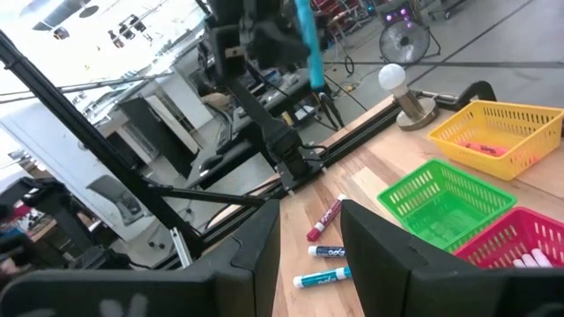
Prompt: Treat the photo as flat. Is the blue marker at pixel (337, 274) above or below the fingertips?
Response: The blue marker at pixel (337, 274) appears below the fingertips in the photo.

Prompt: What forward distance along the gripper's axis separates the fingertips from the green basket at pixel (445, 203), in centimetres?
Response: Estimated 29.4 cm.

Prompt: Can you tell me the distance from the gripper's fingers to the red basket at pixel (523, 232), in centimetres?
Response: It's 32.9 cm.

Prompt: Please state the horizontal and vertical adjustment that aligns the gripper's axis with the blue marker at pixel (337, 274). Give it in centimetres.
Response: In the tool frame, pointing the fingers straight at the blue marker at pixel (337, 274) calls for a shift of 7.4 cm right and 26.4 cm down.

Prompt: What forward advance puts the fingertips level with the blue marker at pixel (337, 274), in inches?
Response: 10.0 in along the approach axis.

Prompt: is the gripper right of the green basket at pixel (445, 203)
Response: No

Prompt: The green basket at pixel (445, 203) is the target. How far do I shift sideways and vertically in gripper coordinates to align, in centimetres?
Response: The gripper should go 24.2 cm right and 16.3 cm down.

